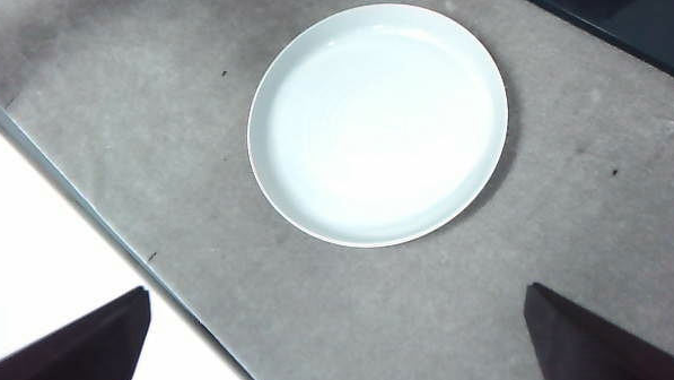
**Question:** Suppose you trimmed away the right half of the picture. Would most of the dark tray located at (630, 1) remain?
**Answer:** No.

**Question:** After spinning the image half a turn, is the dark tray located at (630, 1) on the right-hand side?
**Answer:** No.

